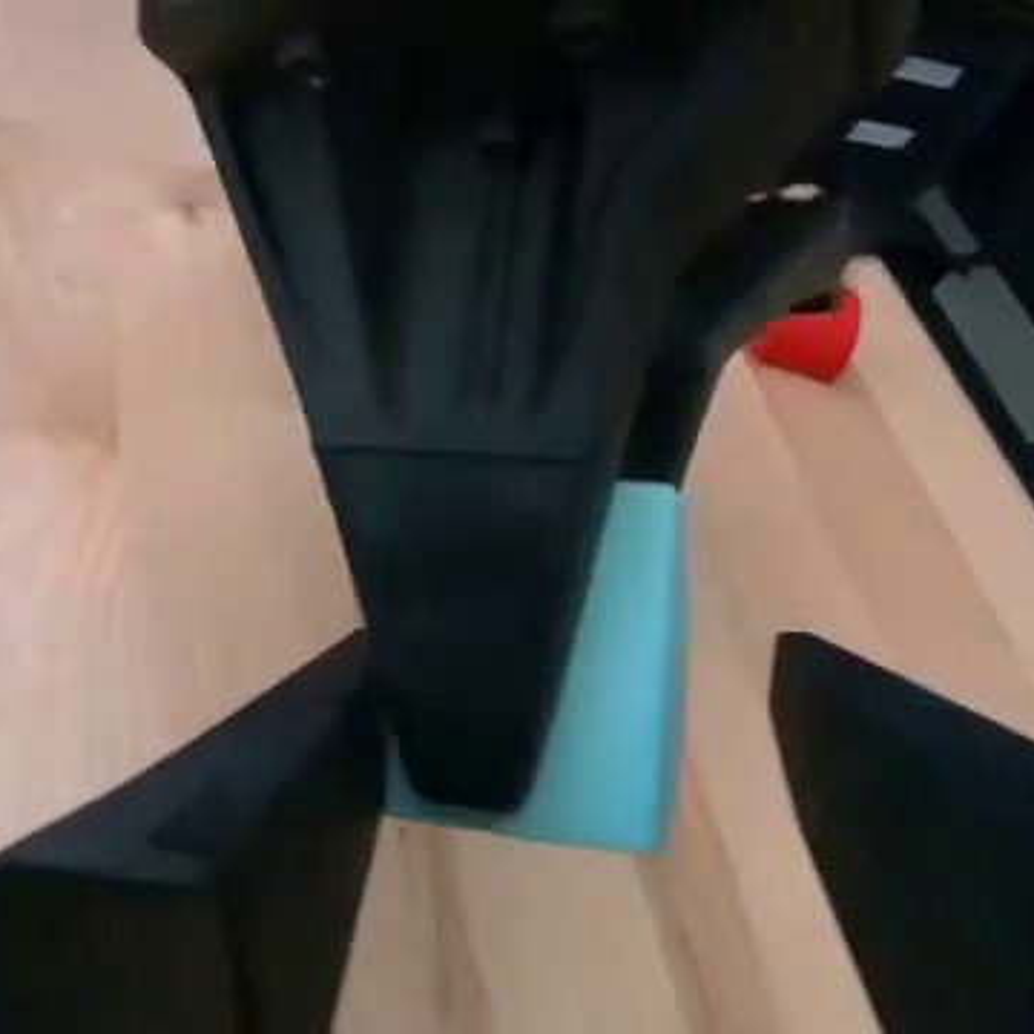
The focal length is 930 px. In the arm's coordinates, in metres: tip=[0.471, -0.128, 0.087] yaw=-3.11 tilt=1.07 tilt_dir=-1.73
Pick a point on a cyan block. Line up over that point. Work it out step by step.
Cyan block: pixel (601, 799)
Spot straight below the gripper: (407, 908)
Gap right in the picture ≈ -0.002 m
Gap up in the picture ≈ -0.017 m, ignoring height (the point only appears above the landing spot because of the viewpoint)
Picture right, in the arm's axes = (cos(yaw), sin(yaw)) = (cos(-3.11), sin(-3.11)) = (-1.000, -0.032)
Picture up, in the arm's axes = (-sin(yaw), cos(yaw)) = (0.032, -1.000)
Move = gap right * picture right + gap up * picture up = -0.002 * (-1.000, -0.032) + (-0.017) * (0.032, -1.000) = (0.001, 0.017) m
Goal = tip + move = (0.471, -0.128) + (0.001, 0.017) = (0.472, -0.111) m
Distance to move = sqrt(0.001^2 + 0.017^2) = 0.017 m
Lined up before the move (within 0.02 m)? 0.017 < 0.02, so yes
